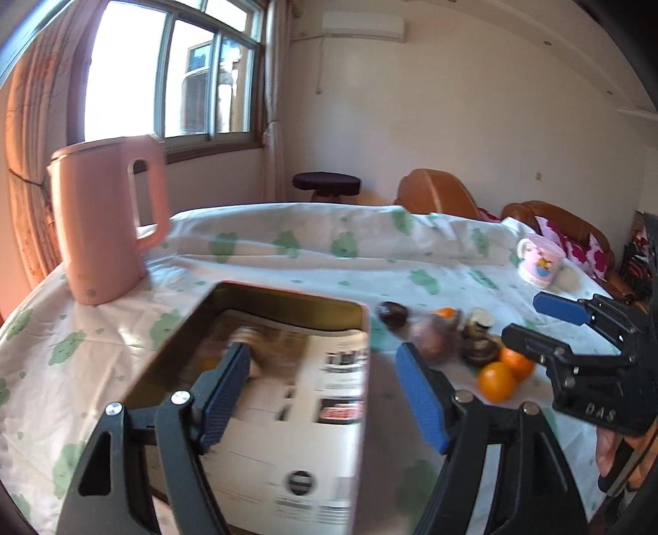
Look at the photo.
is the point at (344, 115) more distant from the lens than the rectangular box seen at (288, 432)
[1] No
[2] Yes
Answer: [2] Yes
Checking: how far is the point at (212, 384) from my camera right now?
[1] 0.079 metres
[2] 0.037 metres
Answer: [1] 0.079 metres
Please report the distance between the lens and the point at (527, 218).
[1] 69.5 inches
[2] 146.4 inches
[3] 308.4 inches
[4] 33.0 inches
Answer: [1] 69.5 inches
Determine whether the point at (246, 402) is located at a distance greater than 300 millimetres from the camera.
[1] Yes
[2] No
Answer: [2] No
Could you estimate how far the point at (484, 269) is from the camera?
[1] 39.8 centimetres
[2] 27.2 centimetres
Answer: [1] 39.8 centimetres
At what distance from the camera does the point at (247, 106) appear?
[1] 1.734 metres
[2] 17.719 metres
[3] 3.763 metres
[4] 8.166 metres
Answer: [1] 1.734 metres
